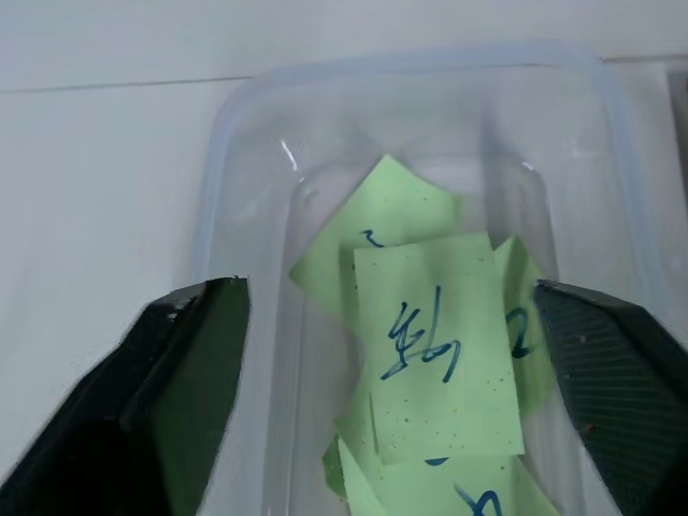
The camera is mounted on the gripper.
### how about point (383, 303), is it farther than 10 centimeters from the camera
Yes.

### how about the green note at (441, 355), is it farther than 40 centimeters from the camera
No.

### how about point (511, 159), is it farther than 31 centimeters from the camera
No.

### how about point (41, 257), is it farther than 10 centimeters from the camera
Yes.

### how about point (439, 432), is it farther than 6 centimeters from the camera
Yes.

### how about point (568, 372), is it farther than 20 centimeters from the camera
No.

